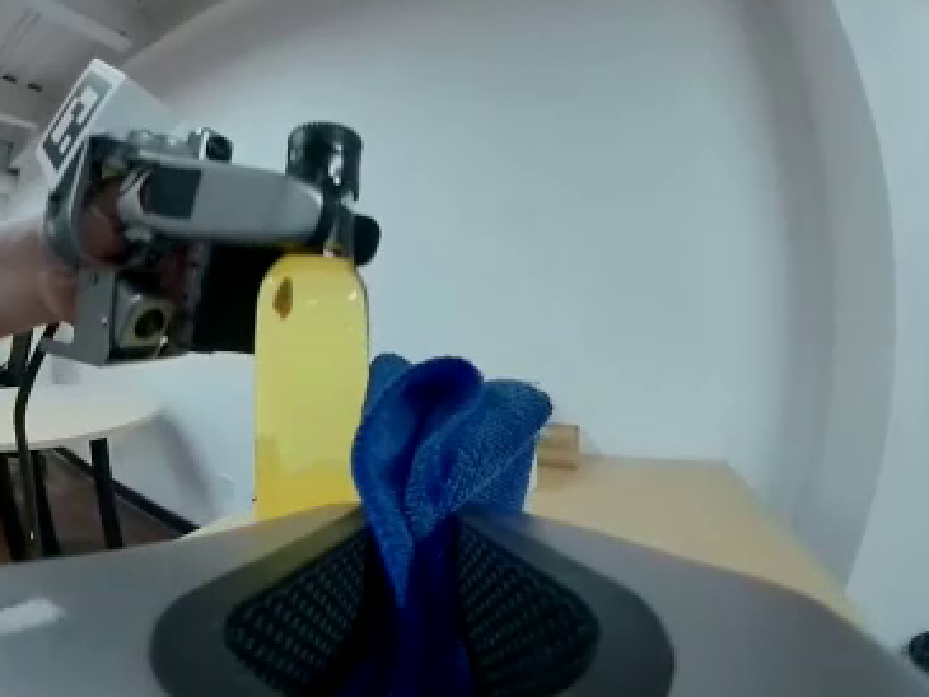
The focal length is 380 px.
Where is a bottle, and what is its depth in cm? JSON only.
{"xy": [311, 375], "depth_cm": 12.4}
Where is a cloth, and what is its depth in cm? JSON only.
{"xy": [421, 510], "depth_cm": 9.6}
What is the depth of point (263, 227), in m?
0.125
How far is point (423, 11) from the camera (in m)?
1.109
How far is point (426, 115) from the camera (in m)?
1.110
